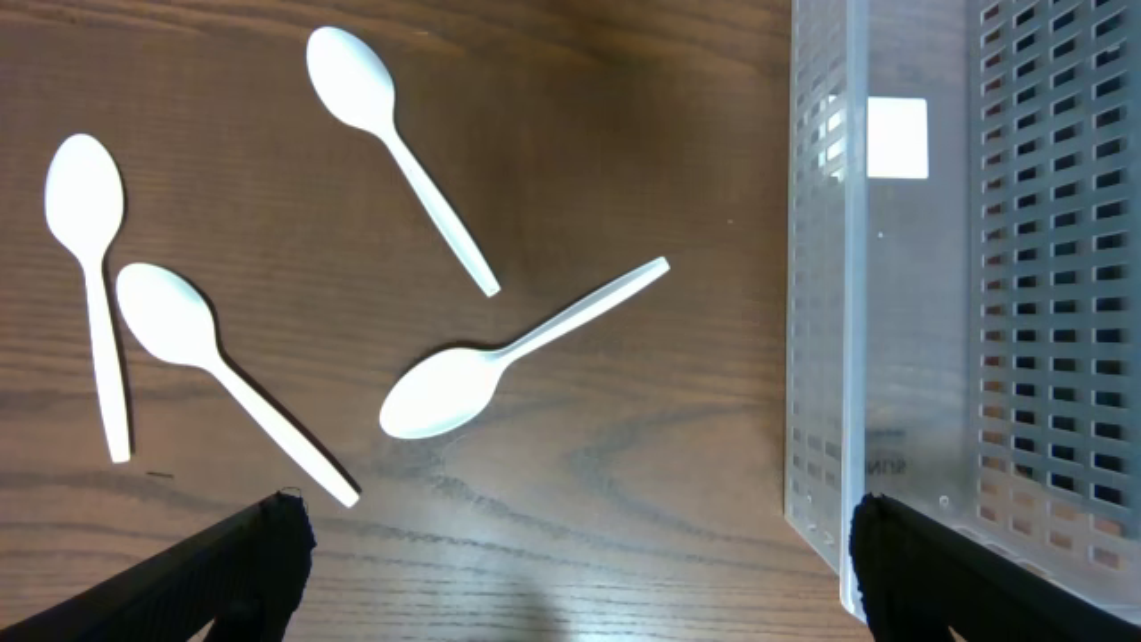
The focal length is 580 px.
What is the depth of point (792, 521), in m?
0.31
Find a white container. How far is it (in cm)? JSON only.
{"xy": [965, 234], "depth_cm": 32.2}
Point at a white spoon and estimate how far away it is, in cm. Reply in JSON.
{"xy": [164, 305], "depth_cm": 29.5}
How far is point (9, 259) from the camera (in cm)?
29.1
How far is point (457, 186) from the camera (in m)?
0.31
